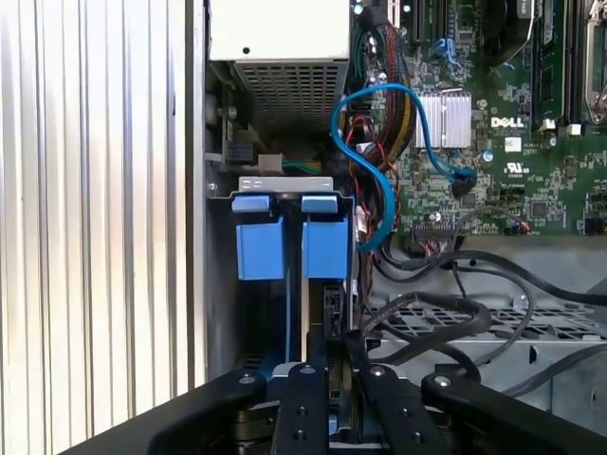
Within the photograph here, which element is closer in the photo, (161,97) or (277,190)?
(277,190)

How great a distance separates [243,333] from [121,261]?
149 mm

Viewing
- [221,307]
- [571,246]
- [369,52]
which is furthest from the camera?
[571,246]

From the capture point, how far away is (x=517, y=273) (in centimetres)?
31.6

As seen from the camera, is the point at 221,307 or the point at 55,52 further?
the point at 55,52

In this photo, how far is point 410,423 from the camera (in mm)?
79

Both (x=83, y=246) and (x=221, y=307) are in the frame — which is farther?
(x=83, y=246)

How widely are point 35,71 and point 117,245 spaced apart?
173 mm

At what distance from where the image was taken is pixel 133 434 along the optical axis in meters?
0.077

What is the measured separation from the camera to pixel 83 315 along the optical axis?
1.110 feet

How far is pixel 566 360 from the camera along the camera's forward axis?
0.697 feet

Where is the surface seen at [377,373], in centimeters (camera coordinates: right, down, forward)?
(2.1, 4.0, 10.6)

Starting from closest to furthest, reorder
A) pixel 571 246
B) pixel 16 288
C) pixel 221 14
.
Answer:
pixel 221 14, pixel 571 246, pixel 16 288

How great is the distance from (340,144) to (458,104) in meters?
0.144

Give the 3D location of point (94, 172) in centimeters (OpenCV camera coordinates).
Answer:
(-18.8, -5.5, 33.6)

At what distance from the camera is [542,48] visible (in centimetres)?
29.3

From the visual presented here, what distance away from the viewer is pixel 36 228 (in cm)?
33.8

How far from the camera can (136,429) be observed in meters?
0.079

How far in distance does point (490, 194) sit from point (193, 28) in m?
0.254

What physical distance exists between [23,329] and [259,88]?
0.319m

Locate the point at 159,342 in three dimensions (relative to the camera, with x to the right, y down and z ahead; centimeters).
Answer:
(-12.9, 10.0, 33.8)

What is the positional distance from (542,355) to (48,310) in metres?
0.395

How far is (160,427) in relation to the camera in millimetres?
80
